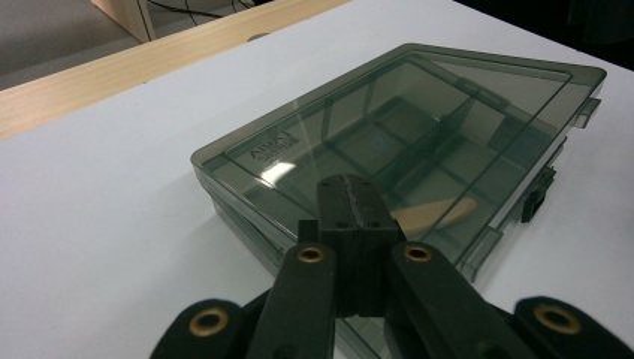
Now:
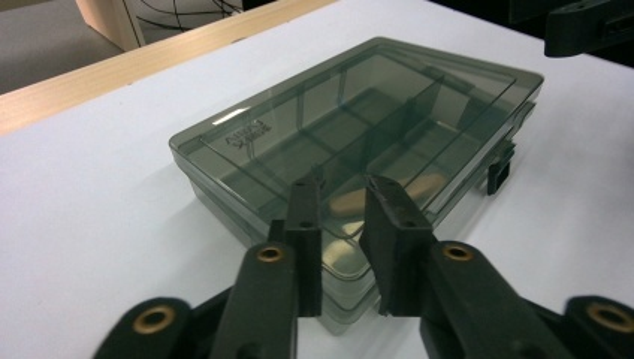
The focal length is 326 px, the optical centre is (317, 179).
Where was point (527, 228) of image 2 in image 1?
[562, 259]
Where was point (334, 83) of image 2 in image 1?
[362, 92]
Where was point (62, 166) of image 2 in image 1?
[74, 173]
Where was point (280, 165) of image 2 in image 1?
[303, 180]
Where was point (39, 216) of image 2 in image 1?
[51, 228]
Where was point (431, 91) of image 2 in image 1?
[464, 108]
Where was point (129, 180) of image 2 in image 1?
[145, 191]
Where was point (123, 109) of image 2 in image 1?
[138, 111]
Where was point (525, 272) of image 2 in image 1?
hidden
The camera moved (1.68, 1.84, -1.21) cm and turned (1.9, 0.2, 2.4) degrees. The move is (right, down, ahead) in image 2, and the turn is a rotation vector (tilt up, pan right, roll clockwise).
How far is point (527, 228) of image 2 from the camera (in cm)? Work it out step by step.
Same point in image 1: (562, 259)
Lens distortion: small
With the camera's turn undone = (562, 259) rotated by (-1.9, -0.2, -2.4) degrees = (566, 260)
Shift in x = 566 - 527 = 39 px
Pixels from centre = 566 - 317 = 249 px
Depth = (focal length * move right - pixels from centre * move ahead) / shift = (326 * 1.68 - 249 * (-1.21)) / 39 = (547.68 - (-301.29)) / 39 = 848.97 / 39 = 21.8 cm
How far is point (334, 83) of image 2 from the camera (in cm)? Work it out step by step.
Same point in image 1: (362, 92)
Lens distortion: small
With the camera's turn undone = (362, 92) rotated by (-1.9, -0.2, -2.4) degrees = (357, 102)
Shift in x = 357 - 334 = 23 px
Pixels from centre = 357 - 317 = 40 px
Depth = (focal length * move right - pixels from centre * move ahead) / shift = (326 * 1.68 - 40 * (-1.21)) / 23 = (547.68 - (-48.4)) / 23 = 596.08 / 23 = 25.9 cm
